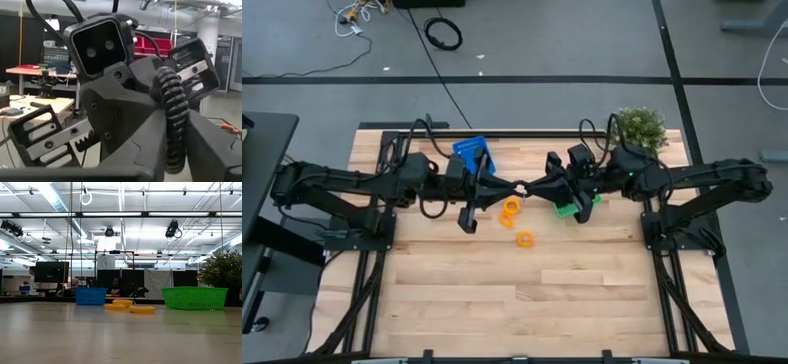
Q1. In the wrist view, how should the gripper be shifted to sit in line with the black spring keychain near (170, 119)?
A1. 3 mm to the left; 7 mm up

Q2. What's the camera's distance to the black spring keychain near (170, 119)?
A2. 99 mm

